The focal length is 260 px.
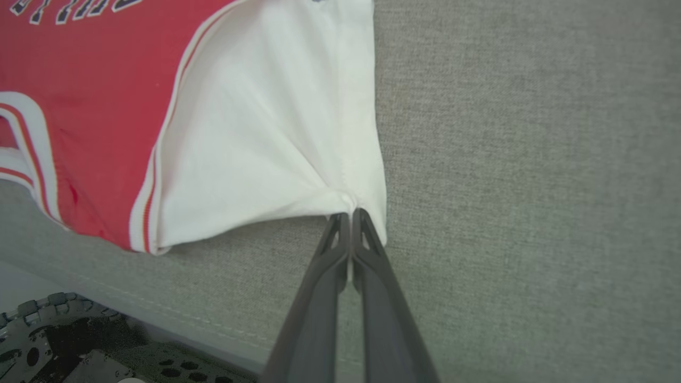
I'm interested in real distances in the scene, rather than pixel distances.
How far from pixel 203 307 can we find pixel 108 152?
0.306 ft

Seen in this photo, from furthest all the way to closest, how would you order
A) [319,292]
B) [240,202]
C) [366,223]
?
1. [240,202]
2. [366,223]
3. [319,292]

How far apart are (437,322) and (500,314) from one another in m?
0.02

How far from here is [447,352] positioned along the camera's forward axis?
0.331 ft

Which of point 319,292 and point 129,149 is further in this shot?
point 129,149

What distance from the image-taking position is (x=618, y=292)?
0.308 ft

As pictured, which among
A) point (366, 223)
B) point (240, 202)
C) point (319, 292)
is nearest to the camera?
point (319, 292)

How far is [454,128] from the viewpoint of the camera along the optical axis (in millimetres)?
114

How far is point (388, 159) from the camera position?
11.7 centimetres

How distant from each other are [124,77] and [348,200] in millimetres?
145

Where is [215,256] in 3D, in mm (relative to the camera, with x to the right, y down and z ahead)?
(-60, 31, 127)

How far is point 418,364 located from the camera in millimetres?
52

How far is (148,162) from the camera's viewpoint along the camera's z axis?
0.12 metres

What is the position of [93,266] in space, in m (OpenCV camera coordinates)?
(-0.143, 0.043, 0.148)

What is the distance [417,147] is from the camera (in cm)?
11.5

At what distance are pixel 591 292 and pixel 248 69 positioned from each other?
174 mm

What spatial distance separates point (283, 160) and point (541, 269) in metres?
0.11

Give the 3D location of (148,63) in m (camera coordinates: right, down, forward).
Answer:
(-0.104, -0.071, 0.139)

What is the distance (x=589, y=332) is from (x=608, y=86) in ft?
0.33

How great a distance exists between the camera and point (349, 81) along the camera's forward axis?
0.12 m

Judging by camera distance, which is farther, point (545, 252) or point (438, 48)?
point (438, 48)

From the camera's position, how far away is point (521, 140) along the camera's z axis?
4.23 inches

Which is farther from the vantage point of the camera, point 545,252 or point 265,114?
point 265,114
